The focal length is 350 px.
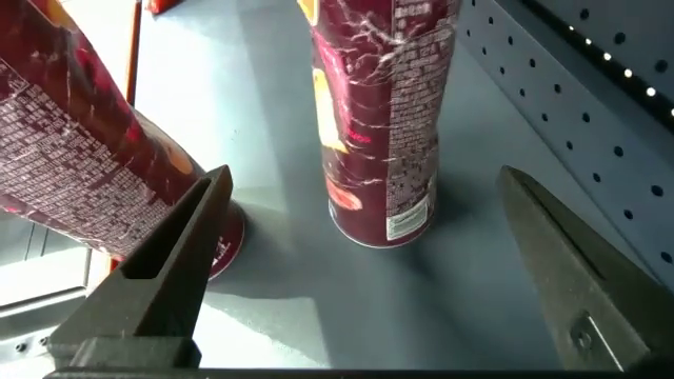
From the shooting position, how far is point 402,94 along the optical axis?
4.34 inches

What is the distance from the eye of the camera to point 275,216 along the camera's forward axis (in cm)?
22.4

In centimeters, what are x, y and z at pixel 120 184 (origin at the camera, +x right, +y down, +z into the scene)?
(-7.8, -0.2, 12.5)

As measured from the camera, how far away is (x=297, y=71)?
0.304 m

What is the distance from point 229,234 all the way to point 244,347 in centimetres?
6.3

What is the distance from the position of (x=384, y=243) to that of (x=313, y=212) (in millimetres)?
55

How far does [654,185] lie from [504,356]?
109 mm

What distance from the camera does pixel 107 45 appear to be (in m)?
0.368

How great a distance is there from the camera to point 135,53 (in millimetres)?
355

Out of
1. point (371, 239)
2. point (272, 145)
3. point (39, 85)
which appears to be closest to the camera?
point (39, 85)

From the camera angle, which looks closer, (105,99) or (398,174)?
(105,99)

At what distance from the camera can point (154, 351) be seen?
62 millimetres

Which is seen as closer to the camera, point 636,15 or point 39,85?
point 39,85

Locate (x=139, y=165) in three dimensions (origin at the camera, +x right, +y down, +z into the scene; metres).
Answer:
(-0.074, -0.009, 0.129)

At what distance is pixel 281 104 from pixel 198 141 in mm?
73

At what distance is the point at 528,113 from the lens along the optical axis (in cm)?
23.3

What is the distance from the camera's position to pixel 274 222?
22.2 cm

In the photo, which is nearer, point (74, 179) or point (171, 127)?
point (74, 179)

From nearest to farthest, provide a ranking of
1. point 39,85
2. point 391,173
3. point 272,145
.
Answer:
point 39,85, point 391,173, point 272,145

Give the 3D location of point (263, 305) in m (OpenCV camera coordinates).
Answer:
(-0.040, 0.066, 0.194)

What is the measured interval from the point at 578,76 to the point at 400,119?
0.453 feet

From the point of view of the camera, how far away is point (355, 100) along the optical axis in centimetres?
11.4

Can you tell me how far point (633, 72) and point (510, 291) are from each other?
5.02 inches
